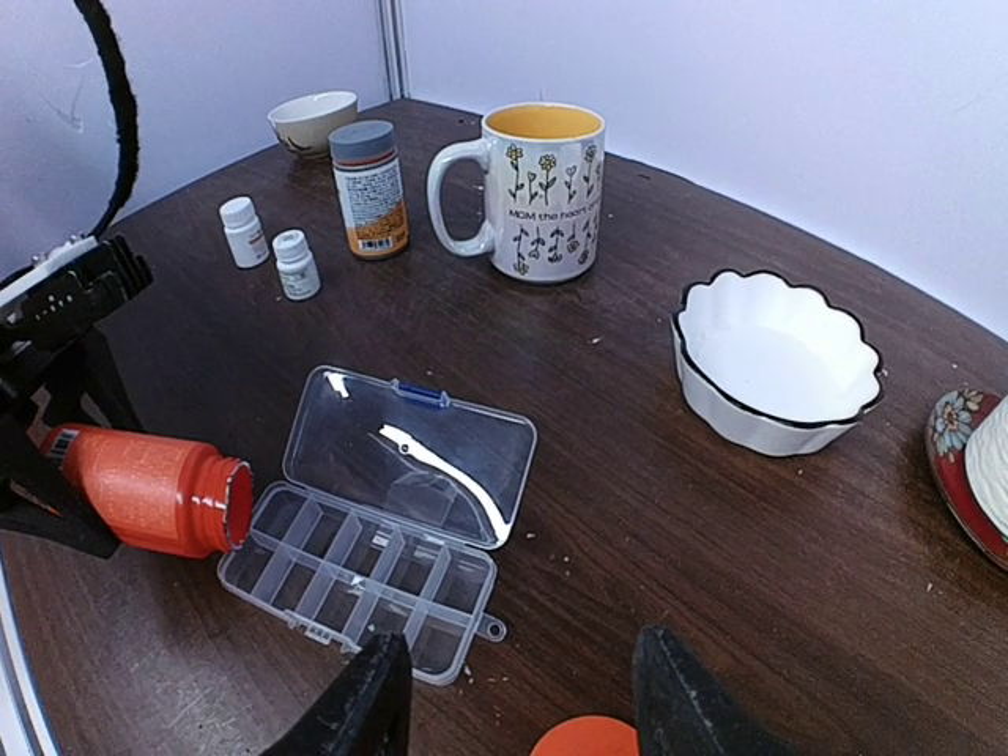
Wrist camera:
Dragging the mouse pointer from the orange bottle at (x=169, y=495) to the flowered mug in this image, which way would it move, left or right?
right
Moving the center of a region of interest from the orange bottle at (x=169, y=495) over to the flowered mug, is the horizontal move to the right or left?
right
